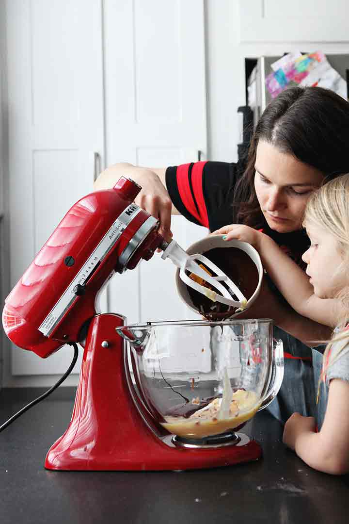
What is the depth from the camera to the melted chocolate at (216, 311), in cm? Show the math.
Edge pixels: (223, 247), (224, 320)
Physical span parallel to the image plane ≈ 12.6 cm
Span in the image = √((224 - 223)² + (320 - 247)²) = 73 px
Focal length ≈ 590 px
Depth = focal length × physical span / span in the image = 590 × 12.6 / 73 = 101.8 cm
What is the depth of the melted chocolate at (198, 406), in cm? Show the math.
Edge pixels: (167, 415), (221, 393)
Physical span parallel to the image plane ≈ 7.1 cm
Span in the image = √((221 - 167)² + (415 - 393)²) = 58 px
Depth = focal length × physical span / span in the image = 590 × 7.1 / 58 = 72.2 cm
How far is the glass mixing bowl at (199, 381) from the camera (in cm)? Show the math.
Edge pixels: (131, 379), (283, 379)
Physical span parallel to the image plane ≈ 18.5 cm
Span in the image = 283 - 131 = 152 px
Depth = focal length × physical span / span in the image = 590 × 18.5 / 152 = 71.8 cm
